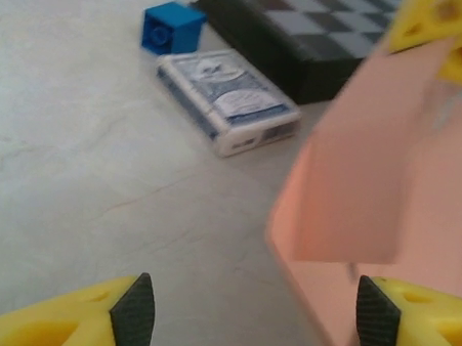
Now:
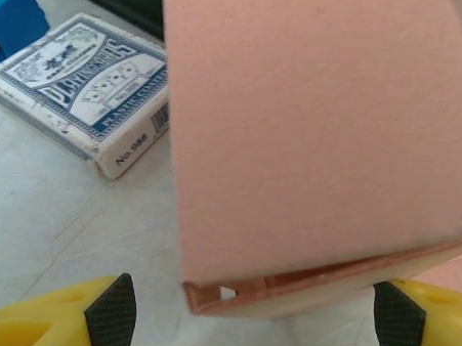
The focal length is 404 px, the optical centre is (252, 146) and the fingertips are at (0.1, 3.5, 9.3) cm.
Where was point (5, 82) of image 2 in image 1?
[173, 68]
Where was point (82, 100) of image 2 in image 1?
[223, 100]
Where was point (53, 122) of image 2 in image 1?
[201, 104]
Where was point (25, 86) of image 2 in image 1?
[186, 76]
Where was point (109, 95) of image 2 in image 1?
[241, 105]
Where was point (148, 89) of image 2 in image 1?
[266, 113]
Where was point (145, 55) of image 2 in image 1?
[268, 93]
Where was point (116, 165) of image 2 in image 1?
[231, 147]
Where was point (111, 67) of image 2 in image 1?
[245, 89]
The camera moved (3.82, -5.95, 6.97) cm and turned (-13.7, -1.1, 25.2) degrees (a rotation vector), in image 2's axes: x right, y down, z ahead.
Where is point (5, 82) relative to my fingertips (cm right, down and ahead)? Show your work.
In image 1: (173, 68)
Lens distortion: small
Corrected for the turn = (173, 68) rotated by (13.7, 1.1, -25.2) degrees = (127, 8)
Parallax in x = 127 - 5 = 122 px
Pixels from centre = 127 - 252 = -125 px
Depth = (focal length · move right - pixels from centre · move ahead) / parallax = (404 · 3.82 - (-125) · 6.97) / 122 = (1543.28 - (-871.25)) / 122 = 2414.53 / 122 = 19.8 cm
Right of the camera ≈ -12.3 cm
Down from the camera ≈ -3.2 cm
From the fingertips = (right, down, depth) - fingertips = (-12.3, -3.2, 19.8) - (0.1, 3.5, 9.3) = (-12.4, -6.7, 10.5) cm
Between the fingers? no
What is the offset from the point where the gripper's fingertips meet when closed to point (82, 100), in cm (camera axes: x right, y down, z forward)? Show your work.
In image 1: (223, 100)
Lens distortion: small
Corrected for the turn = (223, 100) rotated by (13.7, 1.1, -25.2) degrees = (190, 17)
Parallax in x = 190 - 82 = 108 px
Pixels from centre = 190 - 252 = -62 px
Depth = (focal length · move right - pixels from centre · move ahead) / parallax = (404 · 3.82 - (-62) · 6.97) / 108 = (1543.28 - (-432.14)) / 108 = 1975.42 / 108 = 18.3 cm
Right of the camera = (x - centre x) · depth / focal length = (82 - 252) · 18.3 / 404 = -7.7 cm
Down from the camera = (y - centre y) · depth / focal length = (100 - 146) · 18.3 / 404 = -2.1 cm
From the fingertips = (right, down, depth) - fingertips = (-7.7, -2.1, 18.3) - (0.1, 3.5, 9.3) = (-7.8, -5.6, 9.0) cm
Between the fingers? no
